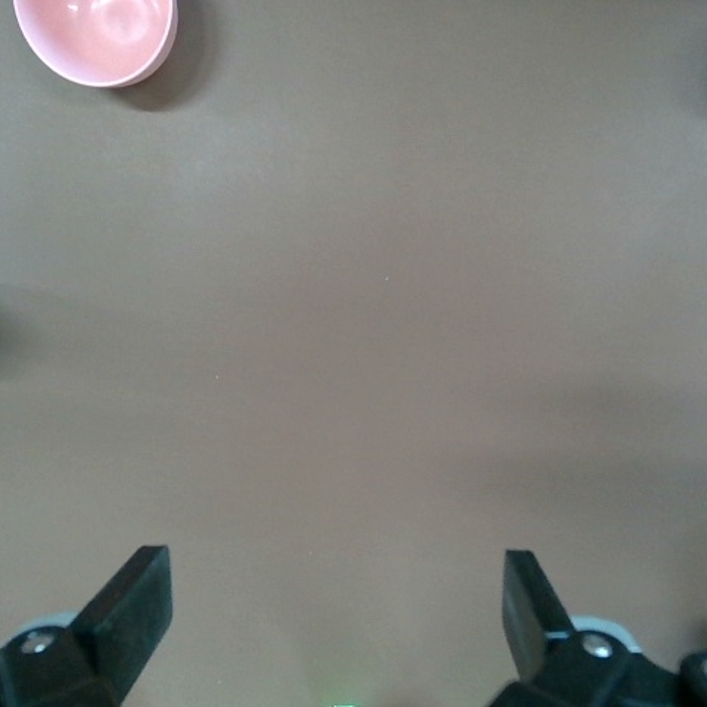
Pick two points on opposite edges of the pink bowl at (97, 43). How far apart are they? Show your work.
True size ≈ 12.2 cm
Edges: (28, 43), (173, 43)
Size in pixels = 173 − 28 = 145 px
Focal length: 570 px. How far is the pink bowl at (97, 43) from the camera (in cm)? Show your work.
Distance from the camera = focal length × true size / size in pixels = 570 × 12.2 / 145 = 48.0 cm
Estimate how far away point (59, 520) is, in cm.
63.7
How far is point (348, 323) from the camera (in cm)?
57.5
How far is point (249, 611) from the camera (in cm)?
65.1
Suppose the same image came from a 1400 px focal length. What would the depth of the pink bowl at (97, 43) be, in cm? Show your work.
Distance from the camera = focal length × true size / size in pixels = 1400 × 12.2 / 145 = 117.8 cm
